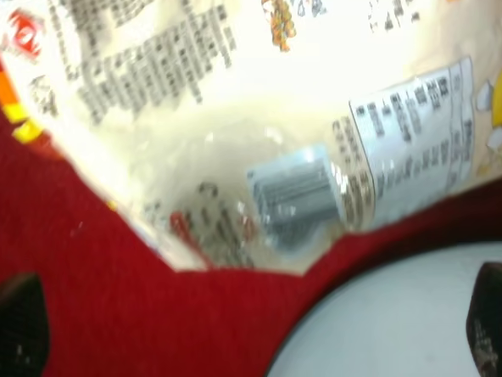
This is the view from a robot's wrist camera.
How far ahead of the fingertips is the bag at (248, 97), measured along the gripper's pointing direction? (Unit: cm) Round it. Roughly 6 cm.
What vertical offset, in the gripper frame, lies between the bag and the gripper's approach axis? (Unit: cm) Round it. Up: 3 cm.
